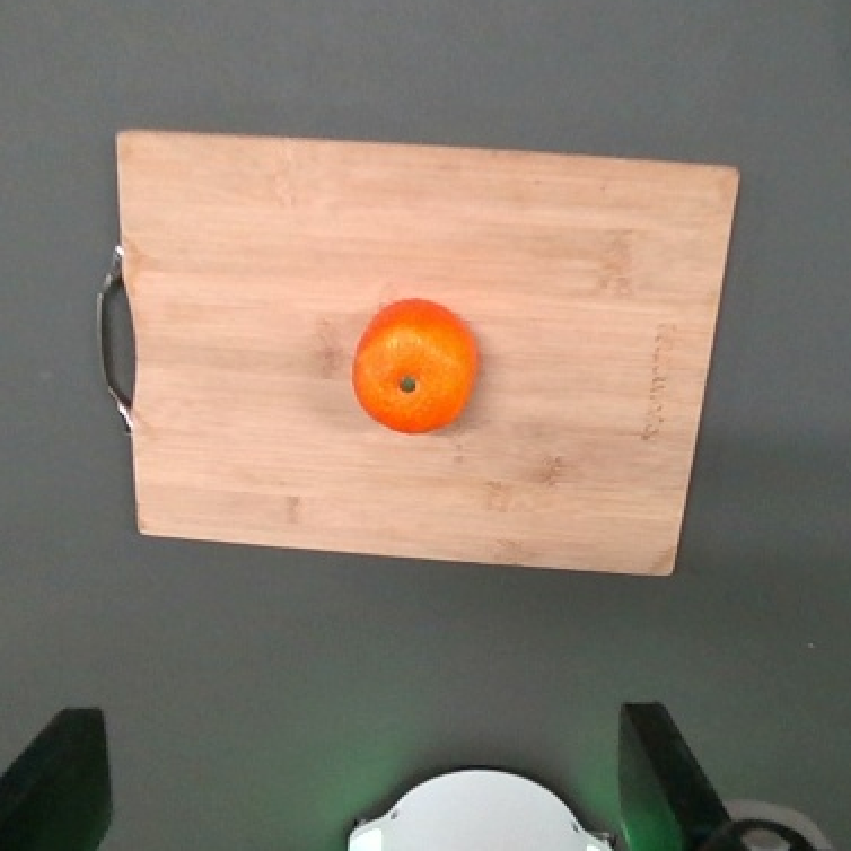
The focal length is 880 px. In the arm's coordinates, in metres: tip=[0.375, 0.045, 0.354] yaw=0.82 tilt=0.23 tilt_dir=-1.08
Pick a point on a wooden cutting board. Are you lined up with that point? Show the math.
Wooden cutting board: pixel (578, 262)
Going straight down, the gripper lands at: (443, 383)
Gap right in the picture ≈ 0.071 m
Gap up in the picture ≈ 0.053 m
Picture right, in the arm's axes = (cos(yaw), sin(yaw)) = (cos(0.82), sin(0.82)) = (0.682, 0.731)
Picture up, in the arm's axes = (-sin(yaw), cos(yaw)) = (-0.731, 0.682)
Move = gap right × picture right + gap up × picture up = 0.071 × (0.682, 0.731) + 0.053 × (-0.731, 0.682) = (0.010, 0.088) m
New position = tip + move = (0.375, 0.045) + (0.010, 0.088) = (0.385, 0.133) m
Length of the move = √(0.010² + 0.088²) = 0.089 m
Lined up (within 0.02 m)? 0.089 ≥ 0.02, so no
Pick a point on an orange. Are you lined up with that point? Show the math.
Orange: pixel (418, 360)
Going straight down, the gripper lands at: (443, 383)
Gap right in the picture ≈ -0.012 m
Gap up in the picture ≈ 0.012 m
Picture right, in the arm's axes = (cos(yaw), sin(yaw)) = (cos(0.82), sin(0.82)) = (0.682, 0.731)
Picture up, in the arm's axes = (-sin(yaw), cos(yaw)) = (-0.731, 0.682)
Move = gap right × picture right + gap up × picture up = -0.012 × (0.682, 0.731) + 0.012 × (-0.731, 0.682) = (-0.017, -0.001) m
New position = tip + move = (0.375, 0.045) + (-0.017, -0.001) = (0.358, 0.044) m
Length of the move = √((-0.017)² + (-0.001)²) = 0.017 m
Lined up (within 0.02 m)? 0.017 < 0.02, so yes
